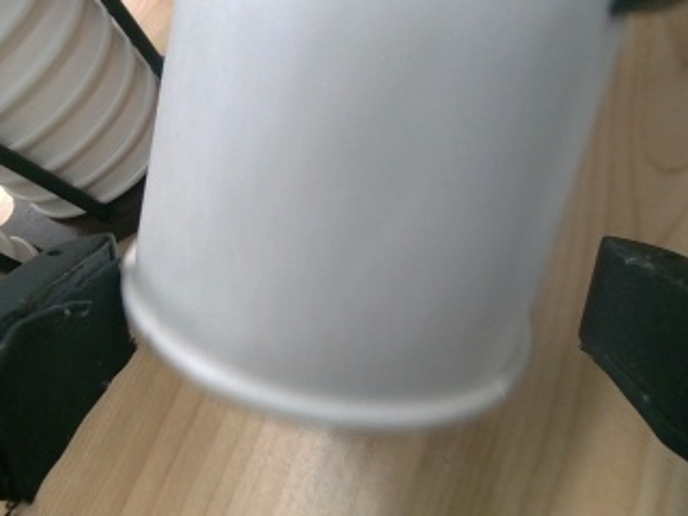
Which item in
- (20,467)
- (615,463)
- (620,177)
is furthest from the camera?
(620,177)

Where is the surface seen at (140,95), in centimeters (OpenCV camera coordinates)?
(-8.4, -6.7, 18.8)

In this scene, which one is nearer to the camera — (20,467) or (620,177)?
(20,467)

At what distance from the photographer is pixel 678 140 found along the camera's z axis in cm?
15.2

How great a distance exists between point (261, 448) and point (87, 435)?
74mm

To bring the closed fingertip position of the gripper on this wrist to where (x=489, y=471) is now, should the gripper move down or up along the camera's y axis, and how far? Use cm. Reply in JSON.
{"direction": "down", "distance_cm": 5.7}

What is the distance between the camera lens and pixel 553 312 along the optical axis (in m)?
0.14

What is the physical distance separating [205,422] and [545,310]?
0.388 feet

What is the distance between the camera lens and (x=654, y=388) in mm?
65

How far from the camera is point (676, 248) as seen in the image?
0.458 ft

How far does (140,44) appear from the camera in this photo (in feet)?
0.62

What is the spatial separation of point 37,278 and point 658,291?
0.293 feet

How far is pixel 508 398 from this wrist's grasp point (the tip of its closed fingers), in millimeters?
63

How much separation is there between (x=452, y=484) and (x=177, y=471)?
0.09 m

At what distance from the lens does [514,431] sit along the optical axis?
133 mm

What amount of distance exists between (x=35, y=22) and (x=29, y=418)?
0.462 ft

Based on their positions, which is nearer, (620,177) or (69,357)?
(69,357)

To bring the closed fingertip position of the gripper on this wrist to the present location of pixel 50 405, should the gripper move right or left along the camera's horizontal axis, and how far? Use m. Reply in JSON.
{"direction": "left", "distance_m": 0.048}

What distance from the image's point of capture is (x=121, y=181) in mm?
193

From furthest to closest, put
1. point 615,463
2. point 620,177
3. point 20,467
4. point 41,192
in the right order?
point 41,192 > point 620,177 > point 615,463 > point 20,467

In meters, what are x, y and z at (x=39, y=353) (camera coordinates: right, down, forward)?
(-0.042, 0.013, 0.063)

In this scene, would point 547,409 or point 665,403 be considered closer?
point 665,403

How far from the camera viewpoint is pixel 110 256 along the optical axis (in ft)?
0.26

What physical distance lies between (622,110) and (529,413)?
4.20 inches

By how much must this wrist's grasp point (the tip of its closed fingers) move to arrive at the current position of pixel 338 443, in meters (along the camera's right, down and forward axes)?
(-0.007, 0.056, 0.034)

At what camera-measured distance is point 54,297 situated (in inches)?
2.64

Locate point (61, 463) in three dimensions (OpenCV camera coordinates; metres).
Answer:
(-0.107, 0.078, 0.171)
